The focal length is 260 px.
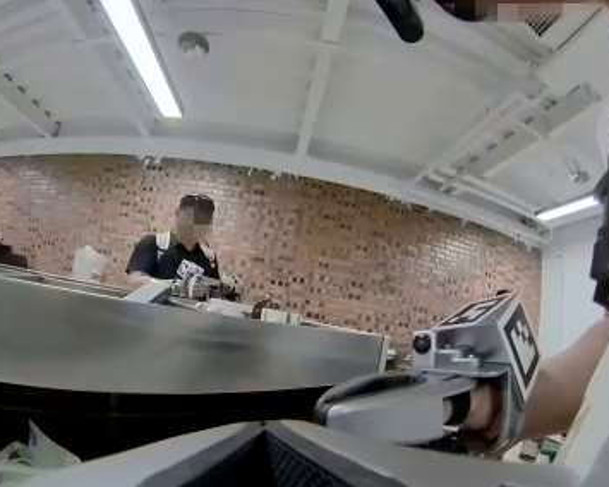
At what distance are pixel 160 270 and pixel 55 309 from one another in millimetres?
1075

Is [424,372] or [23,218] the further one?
[23,218]

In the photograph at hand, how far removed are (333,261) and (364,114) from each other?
133.8 centimetres

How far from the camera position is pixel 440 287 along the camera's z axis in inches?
105.93

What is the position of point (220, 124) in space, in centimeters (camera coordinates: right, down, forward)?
(-79.0, -122.0, 245.7)

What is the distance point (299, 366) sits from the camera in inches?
11.39

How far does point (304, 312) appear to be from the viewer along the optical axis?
91.30 inches

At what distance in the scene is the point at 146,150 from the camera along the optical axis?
7.497 feet

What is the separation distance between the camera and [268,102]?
2.17 meters

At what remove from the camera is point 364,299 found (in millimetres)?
2479

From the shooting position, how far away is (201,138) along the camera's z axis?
2458 mm

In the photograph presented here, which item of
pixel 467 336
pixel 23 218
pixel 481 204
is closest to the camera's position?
pixel 467 336

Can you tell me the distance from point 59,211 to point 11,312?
2.91m

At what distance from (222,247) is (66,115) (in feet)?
7.81

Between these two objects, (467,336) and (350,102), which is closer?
(467,336)

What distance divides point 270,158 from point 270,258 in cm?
99.6

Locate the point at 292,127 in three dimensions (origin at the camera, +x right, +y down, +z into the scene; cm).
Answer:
(-8.9, -112.3, 249.0)

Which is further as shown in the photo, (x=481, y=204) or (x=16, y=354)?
(x=481, y=204)

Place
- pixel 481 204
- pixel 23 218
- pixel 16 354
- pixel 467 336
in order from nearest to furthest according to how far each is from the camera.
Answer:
pixel 16 354 → pixel 467 336 → pixel 23 218 → pixel 481 204

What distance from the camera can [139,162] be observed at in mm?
2257

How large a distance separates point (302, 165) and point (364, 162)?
66.3cm

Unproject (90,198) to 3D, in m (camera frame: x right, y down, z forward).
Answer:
(-2.063, -0.549, 2.043)

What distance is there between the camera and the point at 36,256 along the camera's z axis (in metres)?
1.75
